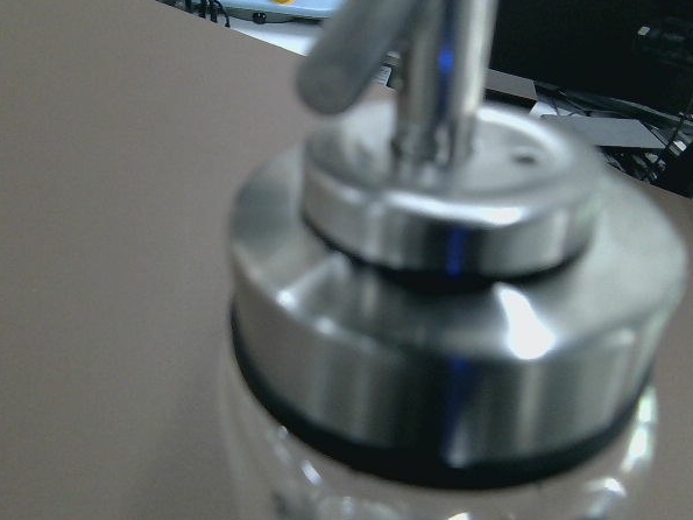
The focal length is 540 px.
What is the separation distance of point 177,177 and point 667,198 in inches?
17.34

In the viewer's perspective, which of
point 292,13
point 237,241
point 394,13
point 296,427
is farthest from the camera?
point 292,13

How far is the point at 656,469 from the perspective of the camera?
34.3 centimetres

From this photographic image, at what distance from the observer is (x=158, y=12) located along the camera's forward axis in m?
0.490

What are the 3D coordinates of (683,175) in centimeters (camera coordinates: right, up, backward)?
(32.3, 8.1, -51.7)

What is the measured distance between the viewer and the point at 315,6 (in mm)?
681

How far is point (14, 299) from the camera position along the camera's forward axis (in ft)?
1.019

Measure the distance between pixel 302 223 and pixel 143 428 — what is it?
141 mm

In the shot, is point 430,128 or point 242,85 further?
point 242,85

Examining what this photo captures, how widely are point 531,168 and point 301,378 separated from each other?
192 mm

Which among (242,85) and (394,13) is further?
(242,85)

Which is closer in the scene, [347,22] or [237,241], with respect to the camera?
[347,22]

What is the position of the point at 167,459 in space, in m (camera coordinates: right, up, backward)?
(-0.094, -0.105, -0.281)

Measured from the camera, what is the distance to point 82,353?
30.2cm

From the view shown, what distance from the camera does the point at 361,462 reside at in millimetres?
248

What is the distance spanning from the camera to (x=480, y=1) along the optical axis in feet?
0.797

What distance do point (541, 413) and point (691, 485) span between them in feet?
0.525

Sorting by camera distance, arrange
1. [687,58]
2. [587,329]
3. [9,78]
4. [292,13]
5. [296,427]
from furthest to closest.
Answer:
[292,13], [687,58], [9,78], [587,329], [296,427]

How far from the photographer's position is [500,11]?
47.4cm

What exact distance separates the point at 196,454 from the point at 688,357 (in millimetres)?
358

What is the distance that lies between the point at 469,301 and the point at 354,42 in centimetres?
13.3

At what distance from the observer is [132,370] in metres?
0.303

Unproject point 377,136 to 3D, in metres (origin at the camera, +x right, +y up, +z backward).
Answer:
(0.018, 0.071, -0.310)
